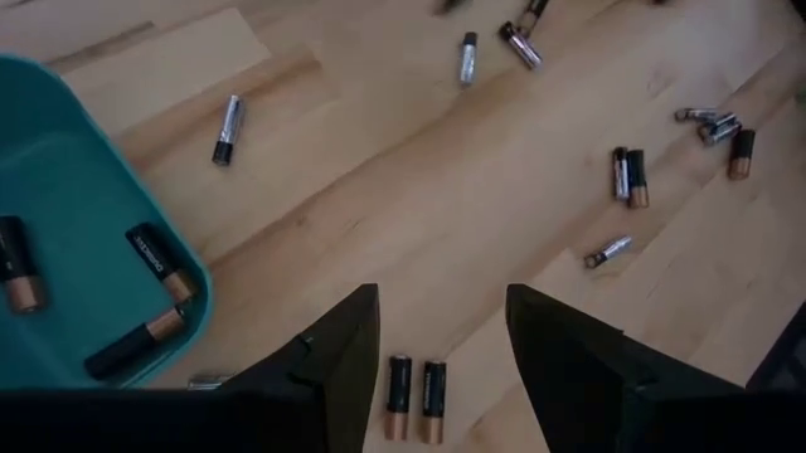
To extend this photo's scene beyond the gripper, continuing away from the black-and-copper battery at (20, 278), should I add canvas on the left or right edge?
right
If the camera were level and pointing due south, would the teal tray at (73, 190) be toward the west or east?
east
